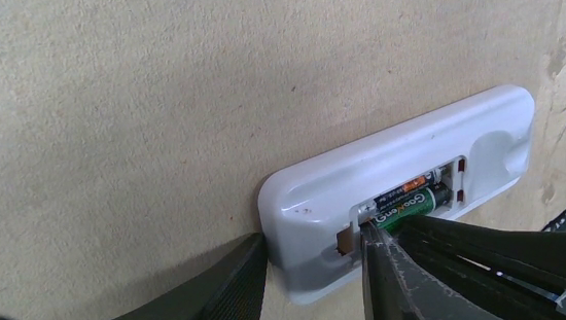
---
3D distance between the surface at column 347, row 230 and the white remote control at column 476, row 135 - 7 cm
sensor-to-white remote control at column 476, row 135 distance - 16 cm
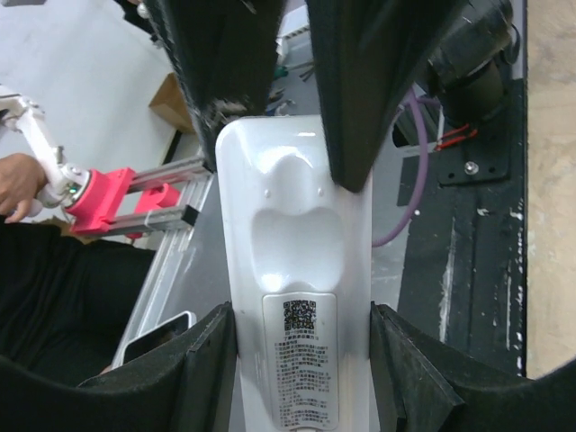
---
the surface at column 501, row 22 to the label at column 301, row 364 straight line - 33 cm
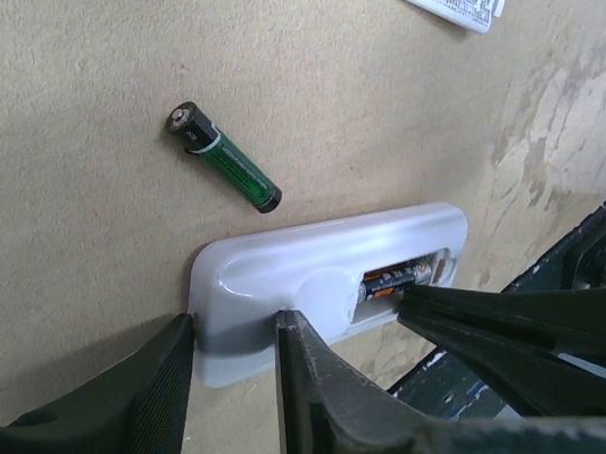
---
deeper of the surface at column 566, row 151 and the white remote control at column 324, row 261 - the surface at column 566, row 151
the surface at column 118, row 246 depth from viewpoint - 13 cm
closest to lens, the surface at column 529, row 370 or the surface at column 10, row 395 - the surface at column 10, row 395
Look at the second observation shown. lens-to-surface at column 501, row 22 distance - 32 cm
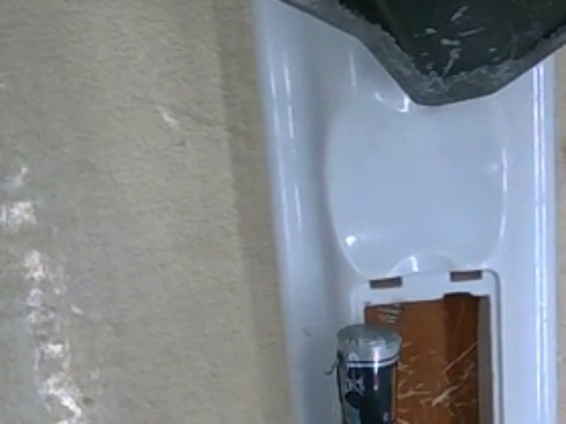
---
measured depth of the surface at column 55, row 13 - 16 cm
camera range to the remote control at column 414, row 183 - 14 cm
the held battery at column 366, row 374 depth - 14 cm
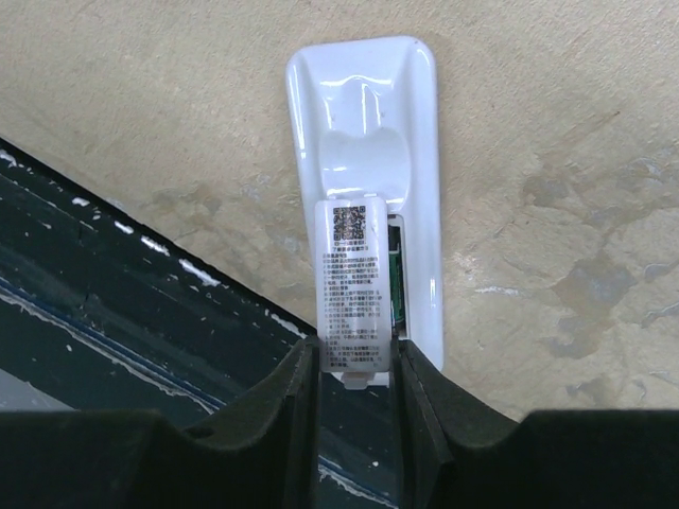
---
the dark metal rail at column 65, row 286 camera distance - 22 cm
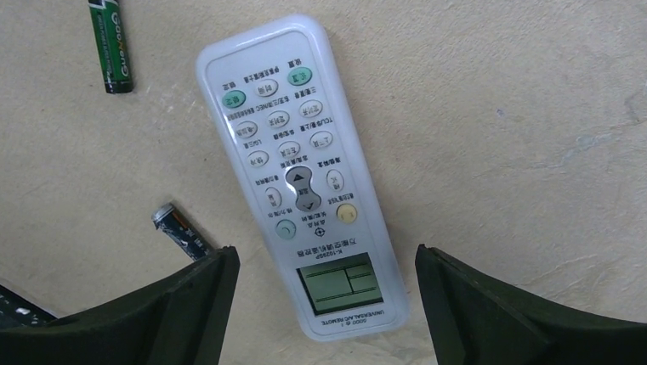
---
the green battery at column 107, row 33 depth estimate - 14 cm
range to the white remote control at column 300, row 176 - 14 cm
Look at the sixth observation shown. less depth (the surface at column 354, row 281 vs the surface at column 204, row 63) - the surface at column 204, row 63
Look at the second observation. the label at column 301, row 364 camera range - 13 cm
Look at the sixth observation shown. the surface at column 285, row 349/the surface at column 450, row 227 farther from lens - the surface at column 285, row 349
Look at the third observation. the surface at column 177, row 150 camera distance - 13 cm
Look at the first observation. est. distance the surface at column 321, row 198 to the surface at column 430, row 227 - 4 cm
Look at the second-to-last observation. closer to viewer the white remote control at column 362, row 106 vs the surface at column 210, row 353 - the white remote control at column 362, row 106
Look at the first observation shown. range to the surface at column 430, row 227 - 14 cm
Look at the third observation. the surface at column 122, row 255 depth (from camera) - 13 cm
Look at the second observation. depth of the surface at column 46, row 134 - 68 cm
